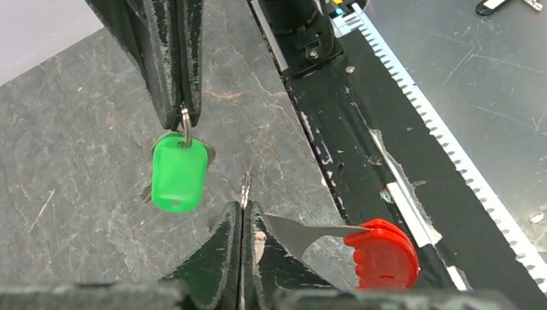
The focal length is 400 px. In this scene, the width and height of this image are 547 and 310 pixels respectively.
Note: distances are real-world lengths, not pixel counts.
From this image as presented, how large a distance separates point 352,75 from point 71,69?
1.750ft

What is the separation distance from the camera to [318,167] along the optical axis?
0.442 meters

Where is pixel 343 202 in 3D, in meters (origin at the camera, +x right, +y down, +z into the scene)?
(0.069, 0.048, 0.410)

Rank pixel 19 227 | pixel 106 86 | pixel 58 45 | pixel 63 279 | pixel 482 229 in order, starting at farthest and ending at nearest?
pixel 58 45
pixel 106 86
pixel 19 227
pixel 63 279
pixel 482 229

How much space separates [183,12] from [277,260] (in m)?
0.086

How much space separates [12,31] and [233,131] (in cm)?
56.9

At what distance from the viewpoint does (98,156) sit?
1.887ft

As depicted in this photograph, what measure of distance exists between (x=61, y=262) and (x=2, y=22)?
530 millimetres

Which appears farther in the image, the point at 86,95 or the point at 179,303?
the point at 86,95

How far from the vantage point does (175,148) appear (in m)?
0.149

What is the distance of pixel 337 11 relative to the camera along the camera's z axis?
55.7 centimetres

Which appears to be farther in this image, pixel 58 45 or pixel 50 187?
pixel 58 45

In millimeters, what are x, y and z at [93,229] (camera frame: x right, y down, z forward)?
(-235, 97, 506)

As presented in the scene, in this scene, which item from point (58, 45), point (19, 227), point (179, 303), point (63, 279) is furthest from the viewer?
point (58, 45)

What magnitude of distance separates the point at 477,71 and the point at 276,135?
8.88 inches

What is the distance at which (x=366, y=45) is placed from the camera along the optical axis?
503mm

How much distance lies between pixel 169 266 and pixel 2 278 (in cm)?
26.6

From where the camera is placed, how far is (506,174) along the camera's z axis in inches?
14.56

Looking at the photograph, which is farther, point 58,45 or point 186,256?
point 58,45

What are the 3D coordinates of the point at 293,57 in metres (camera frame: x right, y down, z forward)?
(0.025, -0.127, 0.527)

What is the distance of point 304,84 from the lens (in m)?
0.507

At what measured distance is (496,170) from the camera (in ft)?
1.229

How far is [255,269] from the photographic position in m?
0.087
